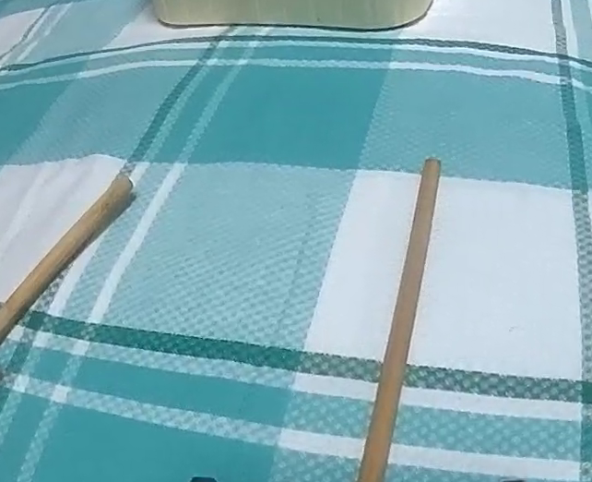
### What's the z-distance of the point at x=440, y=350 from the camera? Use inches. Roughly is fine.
6 inches.

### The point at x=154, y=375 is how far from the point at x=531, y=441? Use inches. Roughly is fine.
4 inches.

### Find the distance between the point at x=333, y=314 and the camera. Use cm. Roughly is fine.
16 centimetres.

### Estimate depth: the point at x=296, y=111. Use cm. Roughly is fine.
23 centimetres.

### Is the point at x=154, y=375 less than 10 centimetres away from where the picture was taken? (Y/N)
N.

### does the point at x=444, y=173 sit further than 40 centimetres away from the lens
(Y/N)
N.

